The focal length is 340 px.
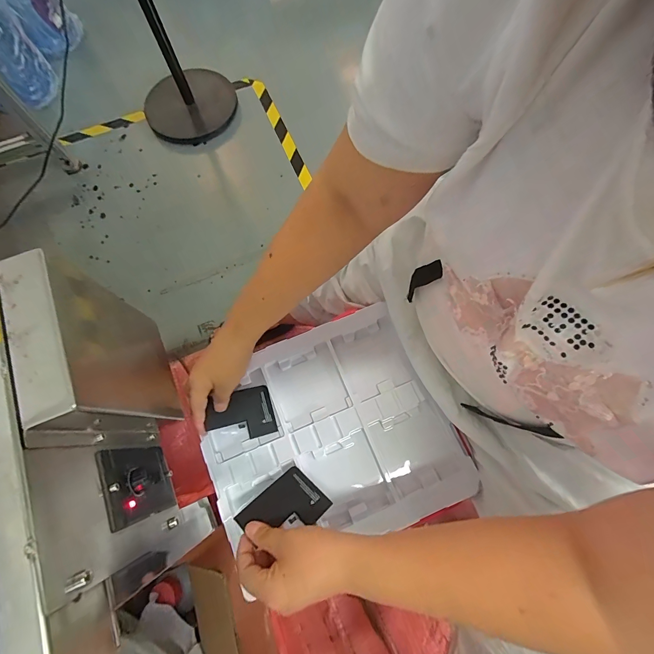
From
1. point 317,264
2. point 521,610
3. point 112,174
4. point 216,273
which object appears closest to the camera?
point 521,610

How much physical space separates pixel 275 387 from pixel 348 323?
139 mm

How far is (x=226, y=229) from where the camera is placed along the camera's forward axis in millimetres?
1138

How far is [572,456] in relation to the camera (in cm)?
34.4

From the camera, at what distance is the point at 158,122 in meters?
1.239

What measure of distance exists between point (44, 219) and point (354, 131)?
130.0 cm

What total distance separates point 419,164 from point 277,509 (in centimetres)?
37.1

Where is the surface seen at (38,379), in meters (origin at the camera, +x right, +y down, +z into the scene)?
(-0.181, 0.033, 0.214)

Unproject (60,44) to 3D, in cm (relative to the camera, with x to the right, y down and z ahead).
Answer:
(-107.5, -114.3, 137.7)

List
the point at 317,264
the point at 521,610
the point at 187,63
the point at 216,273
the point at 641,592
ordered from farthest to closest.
the point at 187,63
the point at 216,273
the point at 317,264
the point at 521,610
the point at 641,592

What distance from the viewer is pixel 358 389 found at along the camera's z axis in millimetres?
475

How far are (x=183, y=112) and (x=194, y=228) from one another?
48.2 centimetres

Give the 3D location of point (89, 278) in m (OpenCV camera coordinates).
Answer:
(-0.727, -0.148, 1.044)

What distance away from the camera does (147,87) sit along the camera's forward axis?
1.912 m

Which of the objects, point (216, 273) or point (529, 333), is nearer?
point (529, 333)

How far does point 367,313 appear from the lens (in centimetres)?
49.9

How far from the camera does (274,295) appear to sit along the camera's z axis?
362mm

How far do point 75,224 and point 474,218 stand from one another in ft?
4.370

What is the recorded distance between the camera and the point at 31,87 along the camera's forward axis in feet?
4.014

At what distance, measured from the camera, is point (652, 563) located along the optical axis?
0.200 m

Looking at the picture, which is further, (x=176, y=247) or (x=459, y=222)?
(x=176, y=247)

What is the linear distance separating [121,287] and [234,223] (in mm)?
404

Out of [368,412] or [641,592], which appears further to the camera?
[368,412]
